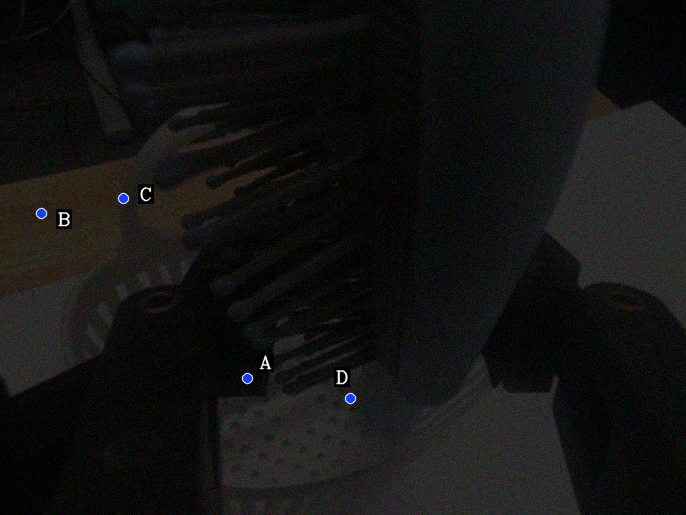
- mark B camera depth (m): 0.283
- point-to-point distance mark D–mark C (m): 0.141
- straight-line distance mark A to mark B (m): 0.261
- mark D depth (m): 0.225
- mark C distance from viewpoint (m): 0.135
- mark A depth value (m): 0.087
